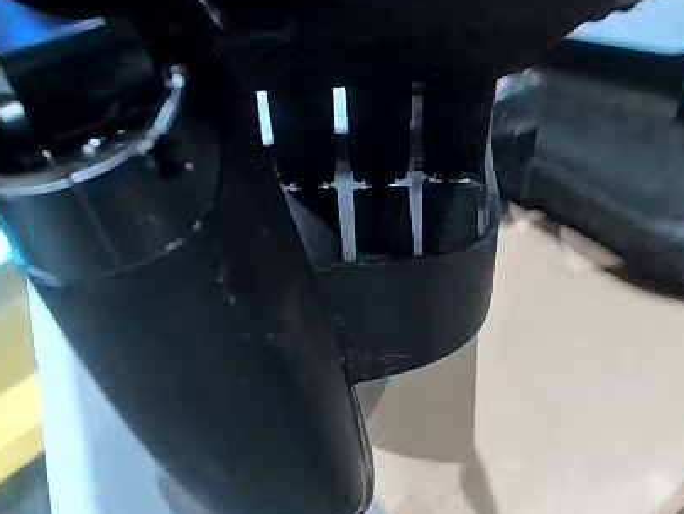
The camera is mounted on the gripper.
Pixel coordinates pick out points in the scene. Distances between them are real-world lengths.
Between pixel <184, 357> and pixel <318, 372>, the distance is 1.9cm.
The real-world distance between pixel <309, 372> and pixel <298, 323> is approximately 0.8cm.
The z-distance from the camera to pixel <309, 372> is 6.9cm.
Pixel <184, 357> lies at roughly 6.0cm from the camera.
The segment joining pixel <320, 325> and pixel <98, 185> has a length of 3.4cm.
